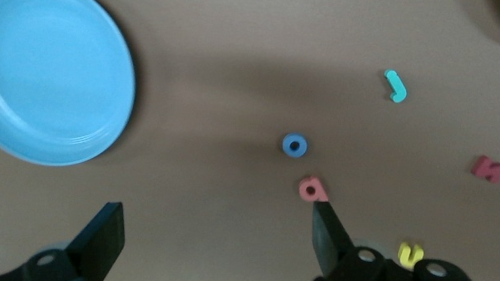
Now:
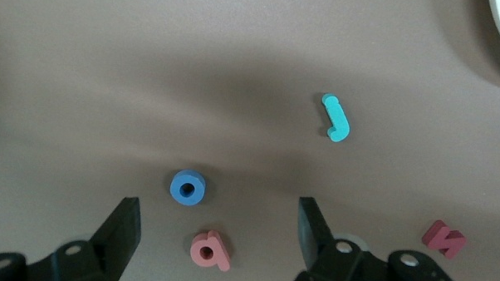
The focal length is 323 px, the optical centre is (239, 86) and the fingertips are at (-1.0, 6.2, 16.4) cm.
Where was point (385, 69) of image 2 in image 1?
[429, 47]
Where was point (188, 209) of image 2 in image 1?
[295, 161]
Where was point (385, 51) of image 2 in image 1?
[427, 35]
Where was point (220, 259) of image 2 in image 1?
[321, 194]
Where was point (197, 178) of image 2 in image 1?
[301, 137]
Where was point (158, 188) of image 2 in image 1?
[273, 147]
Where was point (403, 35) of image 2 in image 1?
[439, 22]
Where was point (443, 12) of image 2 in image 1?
[468, 3]
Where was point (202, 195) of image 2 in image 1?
[305, 149]
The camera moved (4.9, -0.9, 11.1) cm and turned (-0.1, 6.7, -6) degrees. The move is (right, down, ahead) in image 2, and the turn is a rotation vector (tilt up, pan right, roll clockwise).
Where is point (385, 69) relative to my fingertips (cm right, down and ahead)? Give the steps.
Match in image 1: (429, 47)
Lens distortion: small
With the camera's turn undone = (429, 47) rotated by (0.1, -6.7, 6) degrees = (384, 66)
Parallax in y = 66 − 69 = -3 px, too small to triangulate
Depth ≈ 21.8 cm
Right of the camera ≈ 10.0 cm
Down from the camera ≈ -1.2 cm
From the fingertips = (right, down, depth) − fingertips = (10.0, -1.2, 21.8) − (-1.0, 6.2, 16.4) = (11.0, -7.4, 5.4) cm
Between the fingers? no
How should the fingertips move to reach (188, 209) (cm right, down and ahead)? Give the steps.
Match in image 1: (295, 161)
Lens distortion: small
With the camera's turn undone = (295, 161) rotated by (0.1, -6.7, 6) degrees = (249, 163)
Parallax in x = 249 − 188 = 61 px
Pixels from centre = 249 − 239 = 10 px
Depth = (focal length × move right − pixels from centre × move ahead) / parallax = (323 × 4.9 − 10 × 11.1) / 61 = (1582.7 − 111) / 61 = 1471.7 / 61 = 24.1 cm
Right of the camera = (x − centre x) × depth / focal length = (188 − 239) × 24.1 / 323 = -3.8 cm
Down from the camera = (y − centre y) × depth / focal length = (209 − 86) × 24.1 / 323 = 9.2 cm
From the fingertips = (right, down, depth) − fingertips = (-3.8, 9.2, 24.1) − (-1.0, 6.2, 16.4) = (-2.8, 3.0, 7.7) cm
Between the fingers? no
